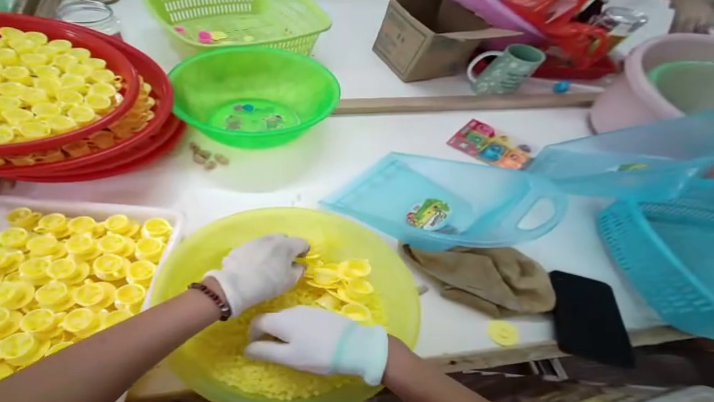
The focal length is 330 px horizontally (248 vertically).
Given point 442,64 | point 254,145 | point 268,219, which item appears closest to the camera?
point 268,219

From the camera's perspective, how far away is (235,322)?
0.343 metres

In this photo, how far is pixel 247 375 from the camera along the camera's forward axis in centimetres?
28.4

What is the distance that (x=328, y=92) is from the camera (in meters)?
0.574

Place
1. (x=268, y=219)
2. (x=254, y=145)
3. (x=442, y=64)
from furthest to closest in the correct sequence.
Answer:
(x=442, y=64)
(x=254, y=145)
(x=268, y=219)

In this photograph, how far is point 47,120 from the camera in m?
0.343

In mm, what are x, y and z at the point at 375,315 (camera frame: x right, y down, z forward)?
(20, 177, 381)

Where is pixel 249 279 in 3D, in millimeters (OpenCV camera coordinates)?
(-96, 95, 278)

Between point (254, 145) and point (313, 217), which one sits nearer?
point (313, 217)

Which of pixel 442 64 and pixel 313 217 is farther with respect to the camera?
pixel 442 64

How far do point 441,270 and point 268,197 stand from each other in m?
0.293

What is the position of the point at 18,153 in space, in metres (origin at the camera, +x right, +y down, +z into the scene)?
(-0.401, -0.080, 0.325)

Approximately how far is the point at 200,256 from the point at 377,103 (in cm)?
55.2

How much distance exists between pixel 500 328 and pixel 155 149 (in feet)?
1.981

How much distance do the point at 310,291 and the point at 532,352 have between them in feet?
0.948

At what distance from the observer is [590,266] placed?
0.591 meters

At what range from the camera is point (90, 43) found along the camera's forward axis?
1.457 feet

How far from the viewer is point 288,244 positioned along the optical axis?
335 mm

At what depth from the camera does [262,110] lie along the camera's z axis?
63.8 centimetres

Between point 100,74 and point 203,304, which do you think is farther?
point 100,74

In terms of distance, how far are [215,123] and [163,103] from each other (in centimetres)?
13.9

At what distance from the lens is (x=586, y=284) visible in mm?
556

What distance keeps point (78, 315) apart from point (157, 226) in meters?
0.158
